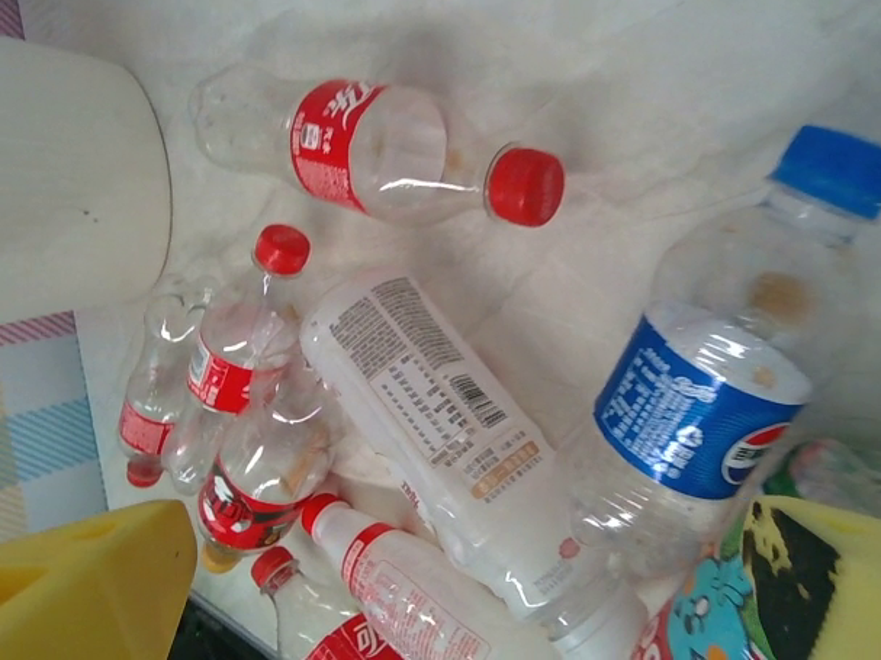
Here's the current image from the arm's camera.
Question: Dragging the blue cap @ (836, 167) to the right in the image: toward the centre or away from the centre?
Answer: away from the centre

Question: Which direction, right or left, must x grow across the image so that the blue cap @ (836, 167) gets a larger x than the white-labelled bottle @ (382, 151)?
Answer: right

